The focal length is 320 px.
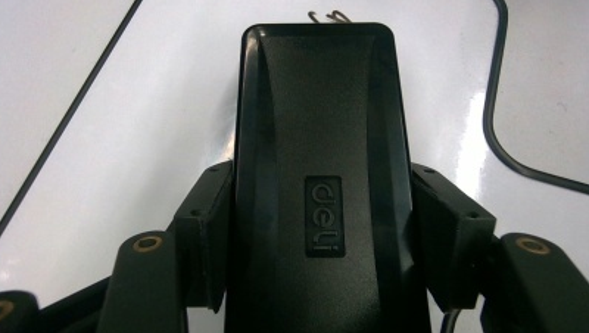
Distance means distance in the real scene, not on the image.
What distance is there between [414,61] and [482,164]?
49 millimetres

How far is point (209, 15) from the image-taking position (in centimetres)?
14.6

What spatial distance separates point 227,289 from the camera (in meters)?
0.073

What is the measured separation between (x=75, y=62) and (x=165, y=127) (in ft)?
0.203

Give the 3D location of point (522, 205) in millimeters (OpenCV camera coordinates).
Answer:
(78, 13, 110)

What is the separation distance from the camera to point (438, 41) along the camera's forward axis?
0.437 feet

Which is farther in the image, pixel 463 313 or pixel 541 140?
pixel 541 140

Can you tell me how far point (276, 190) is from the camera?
0.257 ft

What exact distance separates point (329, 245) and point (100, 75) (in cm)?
12.9

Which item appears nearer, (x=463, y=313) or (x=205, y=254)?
(x=205, y=254)

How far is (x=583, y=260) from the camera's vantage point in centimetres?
10.4

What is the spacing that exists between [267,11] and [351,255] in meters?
0.118

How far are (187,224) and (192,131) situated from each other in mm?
73

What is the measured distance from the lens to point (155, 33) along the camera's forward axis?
0.475 ft

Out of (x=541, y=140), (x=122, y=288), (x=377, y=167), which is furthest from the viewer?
(x=541, y=140)

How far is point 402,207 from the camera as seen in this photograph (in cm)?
7.8

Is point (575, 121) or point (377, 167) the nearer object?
point (377, 167)

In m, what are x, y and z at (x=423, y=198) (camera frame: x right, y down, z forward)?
(0.030, 0.007, 0.076)

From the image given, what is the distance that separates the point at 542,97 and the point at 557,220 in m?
0.050

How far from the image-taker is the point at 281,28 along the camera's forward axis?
92mm

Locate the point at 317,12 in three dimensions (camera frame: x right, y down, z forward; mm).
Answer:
(10, -69, 142)

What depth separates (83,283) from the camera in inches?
4.44

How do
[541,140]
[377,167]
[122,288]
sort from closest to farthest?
[122,288] → [377,167] → [541,140]
